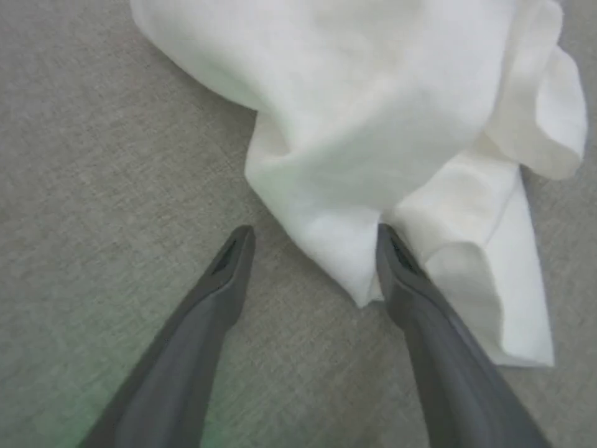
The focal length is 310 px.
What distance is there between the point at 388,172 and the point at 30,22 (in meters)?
0.144

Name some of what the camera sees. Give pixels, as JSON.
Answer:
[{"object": "garment", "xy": [379, 125]}]

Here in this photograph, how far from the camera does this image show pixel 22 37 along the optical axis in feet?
0.350

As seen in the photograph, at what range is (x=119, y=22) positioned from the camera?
11.5cm

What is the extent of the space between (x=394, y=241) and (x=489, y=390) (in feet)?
0.156

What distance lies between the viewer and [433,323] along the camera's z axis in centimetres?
7.1

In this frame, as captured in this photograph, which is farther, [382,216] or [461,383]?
[382,216]

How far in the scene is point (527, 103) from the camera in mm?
95

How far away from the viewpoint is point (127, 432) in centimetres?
5.1

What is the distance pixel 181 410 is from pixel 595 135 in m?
0.174

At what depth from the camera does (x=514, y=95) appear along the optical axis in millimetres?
95

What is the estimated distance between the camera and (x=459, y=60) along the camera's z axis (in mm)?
77

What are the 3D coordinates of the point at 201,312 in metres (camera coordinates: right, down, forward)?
(-0.023, 0.021, 0.073)

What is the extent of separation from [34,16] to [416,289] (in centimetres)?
16.7

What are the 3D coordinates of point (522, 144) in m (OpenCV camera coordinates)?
(0.077, -0.027, 0.101)

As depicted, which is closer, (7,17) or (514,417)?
(514,417)

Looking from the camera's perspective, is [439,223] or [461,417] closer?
[461,417]

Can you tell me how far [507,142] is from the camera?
0.338ft
